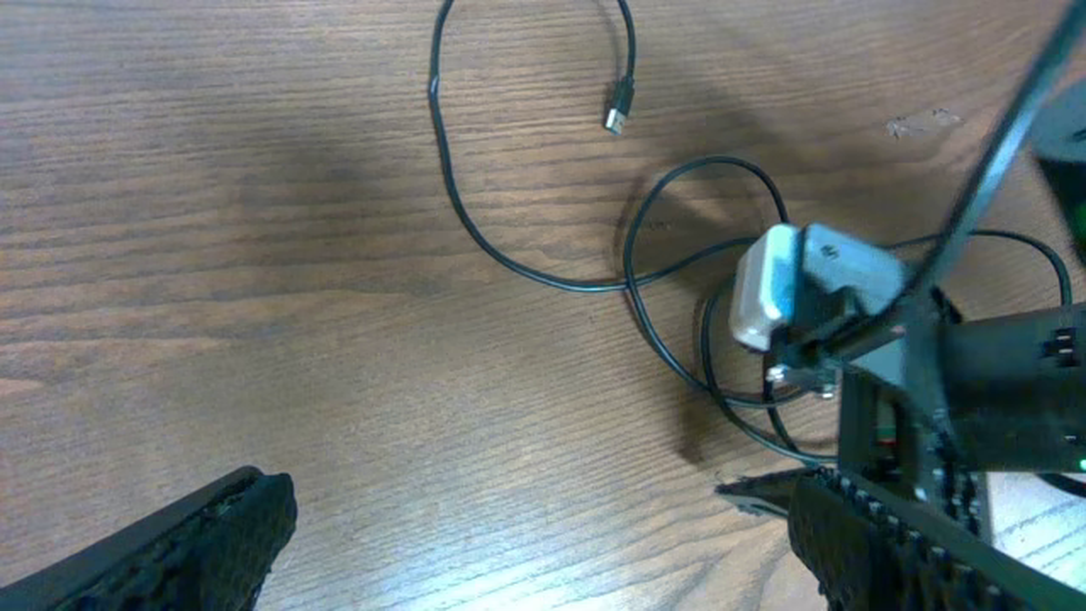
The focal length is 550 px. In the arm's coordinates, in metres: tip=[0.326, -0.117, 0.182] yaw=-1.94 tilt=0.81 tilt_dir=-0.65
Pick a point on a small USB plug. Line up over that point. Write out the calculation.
Small USB plug: at (623, 90)
Going straight down, the gripper lands at: (434, 490)
Error right in the picture ≈ 0.101 m
Error up in the picture ≈ 0.244 m
Picture right, in the arm's axes = (cos(yaw), sin(yaw)) = (cos(-1.94), sin(-1.94)) = (-0.361, -0.933)
Picture up, in the arm's axes = (-sin(yaw), cos(yaw)) = (0.933, -0.361)
Move = error right * picture right + error up * picture up = 0.101 * (-0.361, -0.933) + 0.244 * (0.933, -0.361) = (0.191, -0.182) m
Goal = tip + move = (0.326, -0.117) + (0.191, -0.182) = (0.517, -0.299) m
Length of the move = sqrt(0.191^2 + (-0.182)^2) = 0.264 m
Already lined up (within 0.02 m)? 0.264 >= 0.02, so no
